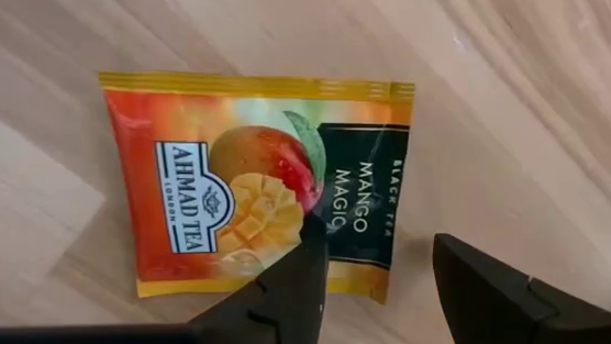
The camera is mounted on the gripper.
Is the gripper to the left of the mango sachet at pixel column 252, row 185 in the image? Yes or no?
no
